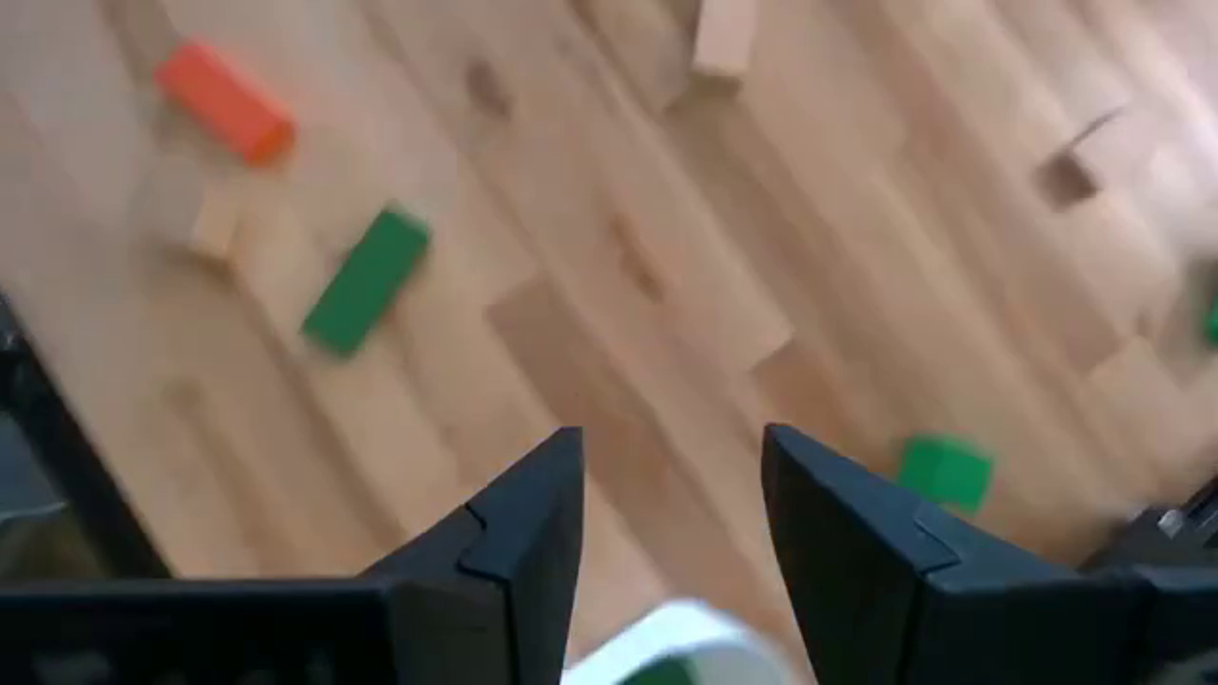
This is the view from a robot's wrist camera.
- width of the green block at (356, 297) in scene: 1 inch
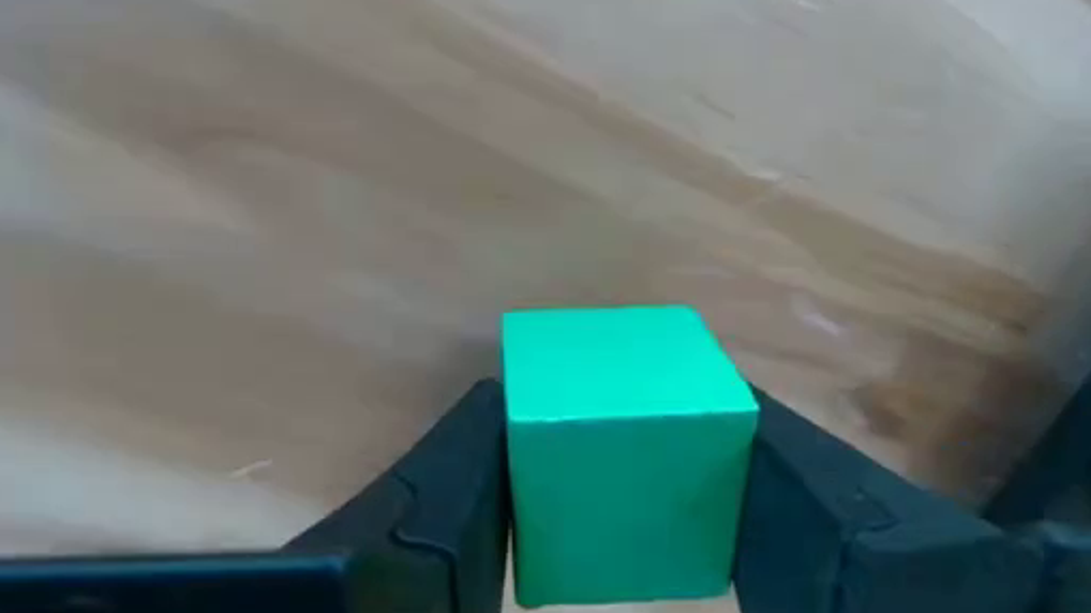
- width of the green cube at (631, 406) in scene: 1 inch
